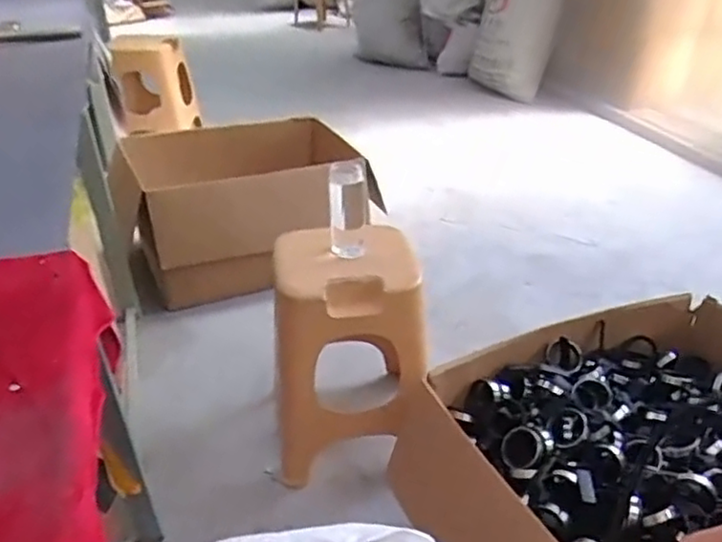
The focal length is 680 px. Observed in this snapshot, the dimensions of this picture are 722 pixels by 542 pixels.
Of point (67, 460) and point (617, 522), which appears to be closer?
point (67, 460)

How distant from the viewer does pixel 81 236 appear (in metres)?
1.844

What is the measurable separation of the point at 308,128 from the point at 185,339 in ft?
2.826

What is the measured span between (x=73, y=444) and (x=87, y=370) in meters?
0.165

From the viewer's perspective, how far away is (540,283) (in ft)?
7.727

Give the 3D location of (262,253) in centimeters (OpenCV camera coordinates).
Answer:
(-27.7, -4.6, 197.8)

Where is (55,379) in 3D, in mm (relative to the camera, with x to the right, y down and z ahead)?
(-282, 103, 655)

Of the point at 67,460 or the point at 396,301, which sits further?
the point at 396,301

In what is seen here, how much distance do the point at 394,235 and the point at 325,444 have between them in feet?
1.614

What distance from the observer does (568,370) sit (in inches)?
51.17

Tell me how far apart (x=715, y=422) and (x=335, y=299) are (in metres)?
0.736

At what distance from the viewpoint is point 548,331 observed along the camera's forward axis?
52.34 inches

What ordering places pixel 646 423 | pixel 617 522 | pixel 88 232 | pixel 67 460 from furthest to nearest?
pixel 88 232, pixel 646 423, pixel 617 522, pixel 67 460

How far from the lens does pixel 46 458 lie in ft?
1.847

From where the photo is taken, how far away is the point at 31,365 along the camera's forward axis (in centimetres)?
66.9

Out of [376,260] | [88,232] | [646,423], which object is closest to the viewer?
[646,423]

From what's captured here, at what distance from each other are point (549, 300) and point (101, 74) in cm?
184.6

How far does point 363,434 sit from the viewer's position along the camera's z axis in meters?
1.502

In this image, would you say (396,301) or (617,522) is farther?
(396,301)

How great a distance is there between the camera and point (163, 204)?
1.905 metres

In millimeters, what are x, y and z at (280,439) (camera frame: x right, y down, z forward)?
(-174, 372, 1493)

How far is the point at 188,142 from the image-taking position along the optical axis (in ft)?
8.174

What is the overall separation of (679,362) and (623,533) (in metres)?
0.491
